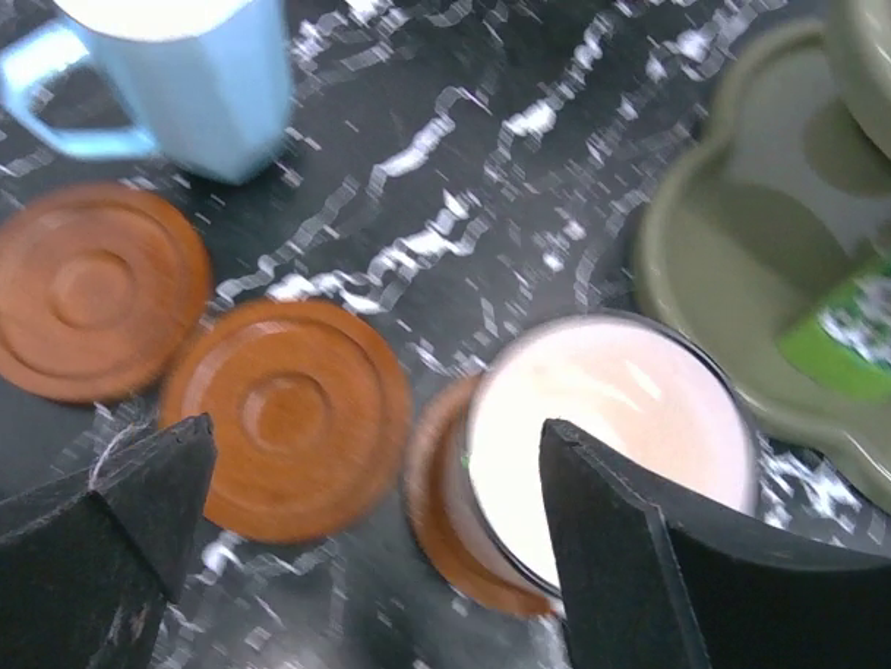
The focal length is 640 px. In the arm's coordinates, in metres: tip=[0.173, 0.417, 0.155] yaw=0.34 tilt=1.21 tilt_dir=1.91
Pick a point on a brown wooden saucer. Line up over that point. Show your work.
Brown wooden saucer: at (288, 372)
Going straight down, the gripper lands at: (386, 502)
Gap right in the image ≈ -0.043 m
Gap up in the image ≈ 0.058 m
Image right, in the arm's axes = (cos(yaw), sin(yaw)) = (cos(0.34), sin(0.34)) = (0.943, 0.333)
Image up, in the arm's axes = (-sin(yaw), cos(yaw)) = (-0.333, 0.943)
Move = gap right × image right + gap up × image up = -0.043 × (0.943, 0.333) + 0.058 × (-0.333, 0.943) = (-0.060, 0.040) m
Goal = tip + move = (0.173, 0.417) + (-0.060, 0.040) = (0.113, 0.457) m
Length of the move = √((-0.060)² + 0.040²) = 0.072 m
Lined up already (within 0.02 m)? 0.072 ≥ 0.02, so no
